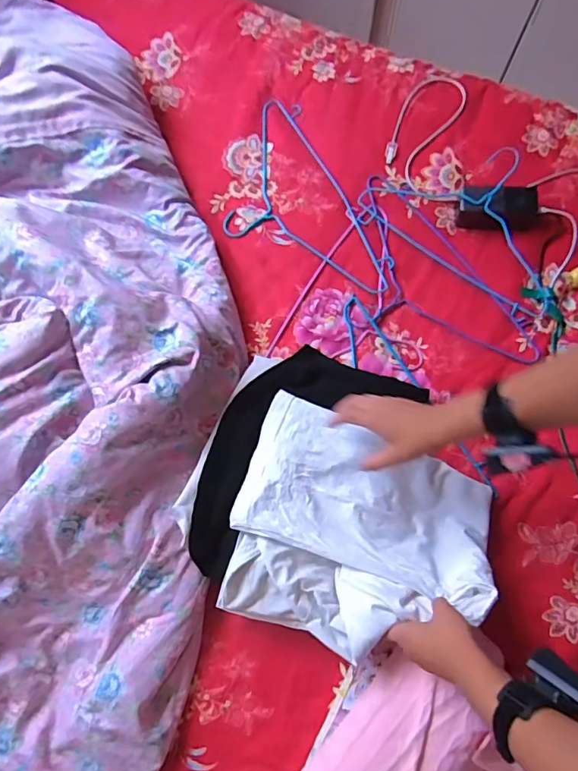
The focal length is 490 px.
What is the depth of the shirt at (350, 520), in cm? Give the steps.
Edges: (238, 493), (495, 602)
Physical size ≈ 38.3 cm
Size in pixels = √((495 - 238)² + (602 - 493)²) = 279 px
Distance from the camera = focal length · physical size / size in pixels = 490 · 38.3 / 279 = 67.3 cm
